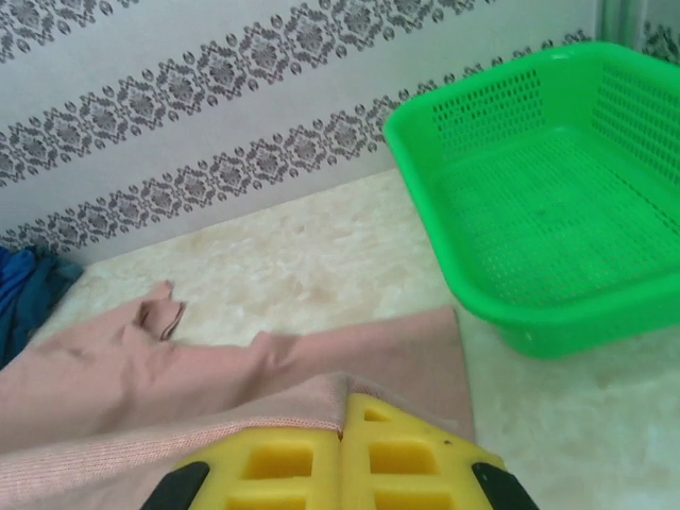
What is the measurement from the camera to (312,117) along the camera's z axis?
55.7cm

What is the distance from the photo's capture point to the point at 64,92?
1.745 feet

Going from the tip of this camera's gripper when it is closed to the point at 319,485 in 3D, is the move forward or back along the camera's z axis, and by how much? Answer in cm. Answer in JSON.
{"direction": "back", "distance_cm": 3.5}

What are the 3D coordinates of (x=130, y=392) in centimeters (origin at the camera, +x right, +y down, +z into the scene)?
(-22.7, 14.4, 44.8)

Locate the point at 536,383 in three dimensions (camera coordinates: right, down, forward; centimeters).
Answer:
(14.7, 9.3, 31.2)

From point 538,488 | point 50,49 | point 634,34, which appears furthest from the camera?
point 50,49

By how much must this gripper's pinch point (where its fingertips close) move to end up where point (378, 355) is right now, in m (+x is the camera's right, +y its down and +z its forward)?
(0.034, 0.052, 0.286)

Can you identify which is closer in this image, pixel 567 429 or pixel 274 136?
pixel 567 429

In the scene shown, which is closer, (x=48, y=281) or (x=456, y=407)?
(x=456, y=407)

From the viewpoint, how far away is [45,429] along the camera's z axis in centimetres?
44.9

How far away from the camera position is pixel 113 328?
0.536 meters

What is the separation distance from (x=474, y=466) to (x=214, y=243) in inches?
23.61

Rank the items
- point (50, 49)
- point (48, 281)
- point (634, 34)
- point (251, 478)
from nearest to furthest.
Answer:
point (251, 478) → point (634, 34) → point (50, 49) → point (48, 281)

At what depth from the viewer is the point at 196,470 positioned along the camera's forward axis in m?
0.061

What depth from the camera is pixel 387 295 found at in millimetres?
429

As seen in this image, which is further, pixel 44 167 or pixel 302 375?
pixel 44 167

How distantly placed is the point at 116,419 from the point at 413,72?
0.523 metres

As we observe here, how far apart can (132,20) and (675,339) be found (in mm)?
617

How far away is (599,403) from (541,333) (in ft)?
0.234

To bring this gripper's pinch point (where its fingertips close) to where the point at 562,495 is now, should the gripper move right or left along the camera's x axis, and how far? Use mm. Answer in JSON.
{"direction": "right", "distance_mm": 137}

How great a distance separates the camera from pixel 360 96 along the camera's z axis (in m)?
0.540

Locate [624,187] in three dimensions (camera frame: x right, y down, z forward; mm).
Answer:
(288, -73, 419)

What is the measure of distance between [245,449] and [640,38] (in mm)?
594

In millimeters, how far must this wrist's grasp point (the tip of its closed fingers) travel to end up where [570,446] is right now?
252

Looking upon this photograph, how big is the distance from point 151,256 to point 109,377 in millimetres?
238

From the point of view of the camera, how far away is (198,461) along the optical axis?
2.51 inches

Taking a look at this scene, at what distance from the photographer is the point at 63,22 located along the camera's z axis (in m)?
0.480
